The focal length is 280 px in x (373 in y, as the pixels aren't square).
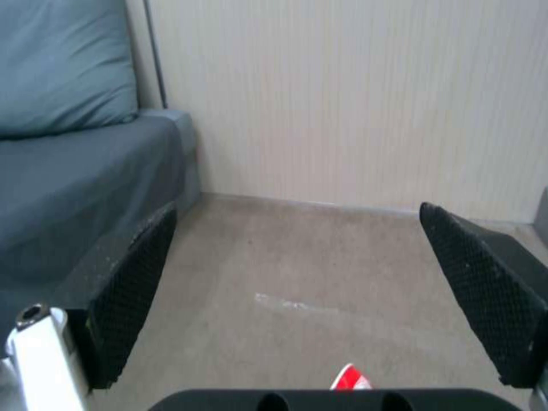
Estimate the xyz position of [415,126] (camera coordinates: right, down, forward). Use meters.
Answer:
(0.460, -0.192, 0.903)

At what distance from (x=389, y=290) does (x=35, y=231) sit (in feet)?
2.756

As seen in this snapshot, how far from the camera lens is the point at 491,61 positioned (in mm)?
772

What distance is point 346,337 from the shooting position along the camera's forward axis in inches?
26.35

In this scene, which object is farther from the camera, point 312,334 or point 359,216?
point 359,216

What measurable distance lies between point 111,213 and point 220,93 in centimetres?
51.4

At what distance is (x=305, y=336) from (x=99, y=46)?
97.4 centimetres

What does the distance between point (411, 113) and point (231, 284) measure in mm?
697

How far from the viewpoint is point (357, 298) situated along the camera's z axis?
0.756 meters

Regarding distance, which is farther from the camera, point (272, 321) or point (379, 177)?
point (379, 177)

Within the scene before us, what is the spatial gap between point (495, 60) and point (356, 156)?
0.431 m

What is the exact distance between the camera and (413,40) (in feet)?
2.647

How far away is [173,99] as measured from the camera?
110.8 centimetres

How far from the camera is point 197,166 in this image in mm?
1196

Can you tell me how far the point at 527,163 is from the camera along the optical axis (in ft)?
2.786

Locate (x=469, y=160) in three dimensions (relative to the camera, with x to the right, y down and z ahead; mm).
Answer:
(633, -109, 896)

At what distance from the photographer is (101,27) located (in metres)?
0.952

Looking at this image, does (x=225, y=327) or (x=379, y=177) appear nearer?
(x=225, y=327)

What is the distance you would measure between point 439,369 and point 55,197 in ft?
2.905

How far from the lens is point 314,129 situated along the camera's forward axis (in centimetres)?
100.1

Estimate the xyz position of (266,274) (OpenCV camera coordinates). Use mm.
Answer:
(-24, 159, 842)
